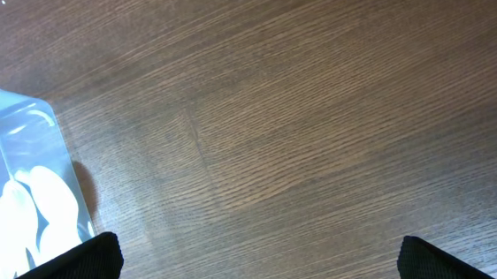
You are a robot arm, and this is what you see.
<question>How much reach is still needed along the approach axis to get level with the spoon container @ column 15, row 197? (Unit: centimeters) Leave out the unit.</question>
<answer>15.1</answer>
<question>Which way is the spoon container @ column 15, row 197 from the gripper, left or right?</question>
<answer>left</answer>
